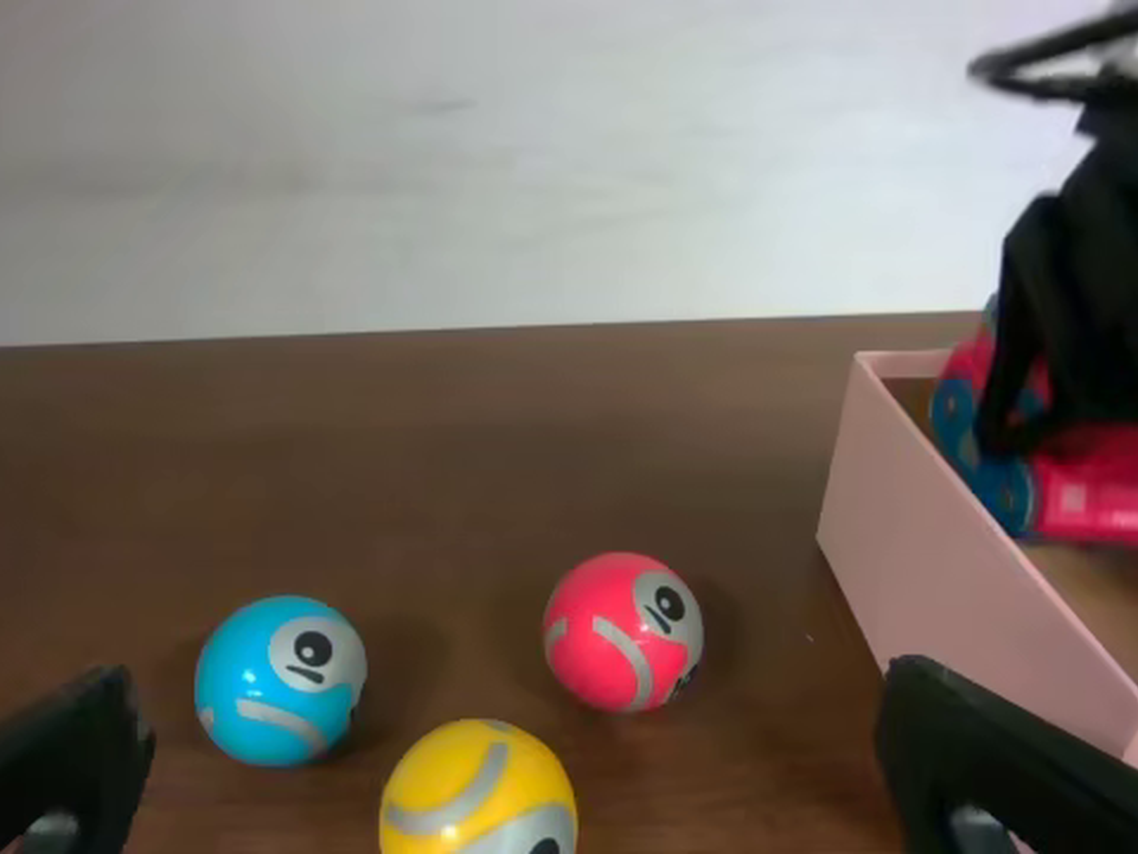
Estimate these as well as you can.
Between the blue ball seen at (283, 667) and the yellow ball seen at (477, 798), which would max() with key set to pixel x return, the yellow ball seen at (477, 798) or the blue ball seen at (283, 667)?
the yellow ball
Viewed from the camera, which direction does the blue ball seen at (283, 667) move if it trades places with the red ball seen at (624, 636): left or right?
right
